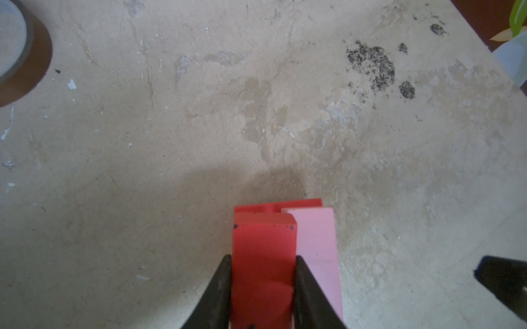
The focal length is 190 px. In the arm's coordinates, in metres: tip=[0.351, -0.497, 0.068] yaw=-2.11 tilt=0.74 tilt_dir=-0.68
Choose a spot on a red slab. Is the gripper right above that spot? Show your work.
Red slab: pixel (264, 233)
Where the gripper would land: (260, 269)
Gap right in the picture: about 0.000 m
Gap up in the picture: about 0.018 m
Picture right, in the arm's axes = (cos(yaw), sin(yaw)) = (cos(-2.11), sin(-2.11)) = (-0.513, -0.858)
Picture up, in the arm's axes = (-sin(yaw), cos(yaw)) = (0.858, -0.513)
Move = gap right * picture right + gap up * picture up = 0.000 * (-0.513, -0.858) + 0.018 * (0.858, -0.513) = (0.015, -0.009) m
Target = tip + move = (0.351, -0.497) + (0.015, -0.009) = (0.366, -0.506) m
Distance to move = sqrt(0.015^2 + (-0.009)^2) = 0.017 m
Lined up (within 0.02 m)? 0.017 < 0.02, so yes
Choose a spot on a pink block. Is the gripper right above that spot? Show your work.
Pink block: pixel (315, 220)
Where the gripper would land: (260, 269)
Gap right in the picture: about 0.033 m
Gap up in the picture: about 0.022 m
Picture right, in the arm's axes = (cos(yaw), sin(yaw)) = (cos(-2.11), sin(-2.11)) = (-0.513, -0.858)
Picture up, in the arm's axes = (-sin(yaw), cos(yaw)) = (0.858, -0.513)
Move = gap right * picture right + gap up * picture up = 0.033 * (-0.513, -0.858) + 0.022 * (0.858, -0.513) = (0.002, -0.040) m
Target = tip + move = (0.351, -0.497) + (0.002, -0.040) = (0.353, -0.537) m
Distance to move = sqrt(0.002^2 + (-0.040)^2) = 0.040 m
Lined up (within 0.02 m)? 0.040 >= 0.02, so no
